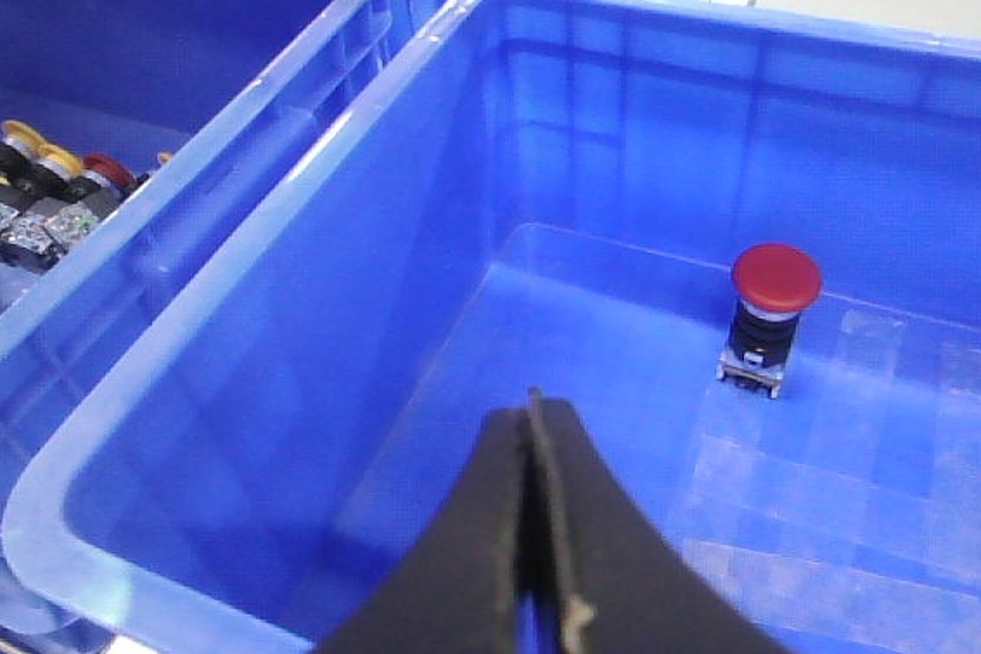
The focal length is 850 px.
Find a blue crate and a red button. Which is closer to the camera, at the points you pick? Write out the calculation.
Blue crate: pixel (532, 208), depth ~ 51.3 cm
Red button: pixel (779, 277), depth ~ 38.3 cm
Compare the depths: 38.3 < 51.3
Closer: red button
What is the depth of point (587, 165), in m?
0.474
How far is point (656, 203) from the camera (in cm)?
47.3
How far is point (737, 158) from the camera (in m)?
0.430
